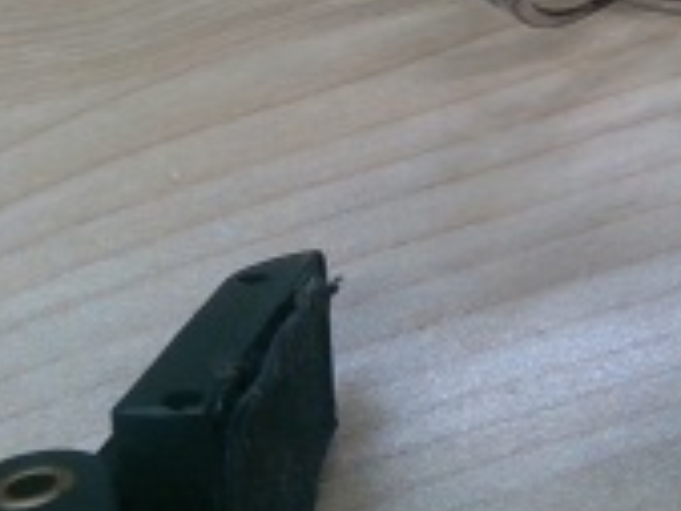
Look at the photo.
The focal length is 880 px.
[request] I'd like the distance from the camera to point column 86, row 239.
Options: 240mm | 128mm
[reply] 128mm
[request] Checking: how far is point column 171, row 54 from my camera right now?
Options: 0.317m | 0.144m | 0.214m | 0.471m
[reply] 0.144m
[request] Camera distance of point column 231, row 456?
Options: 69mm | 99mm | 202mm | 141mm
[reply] 69mm
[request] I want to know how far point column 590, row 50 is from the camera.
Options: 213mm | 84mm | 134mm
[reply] 134mm
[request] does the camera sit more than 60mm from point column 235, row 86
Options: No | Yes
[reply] Yes
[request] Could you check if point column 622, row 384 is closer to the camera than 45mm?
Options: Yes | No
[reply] No
